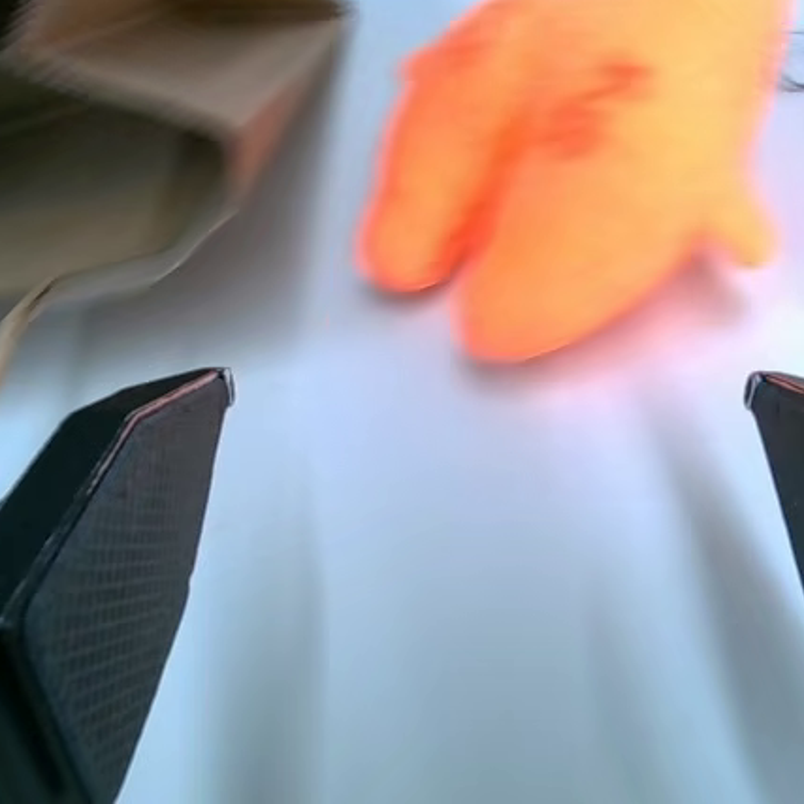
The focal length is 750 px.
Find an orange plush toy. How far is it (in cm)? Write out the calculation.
Position in the image: (569, 145)
Edge pixels: (363, 229), (781, 54)
Size in pixels = sqrt((781 - 363)^2 + (229 - 54)^2) = 453 px
Real size: about 10.3 cm
Depth = focal length * real size / size in pixels = 750 * 10.3 / 453 = 17.1 cm
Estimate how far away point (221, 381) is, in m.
0.100
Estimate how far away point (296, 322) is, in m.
0.198
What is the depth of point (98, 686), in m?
0.064
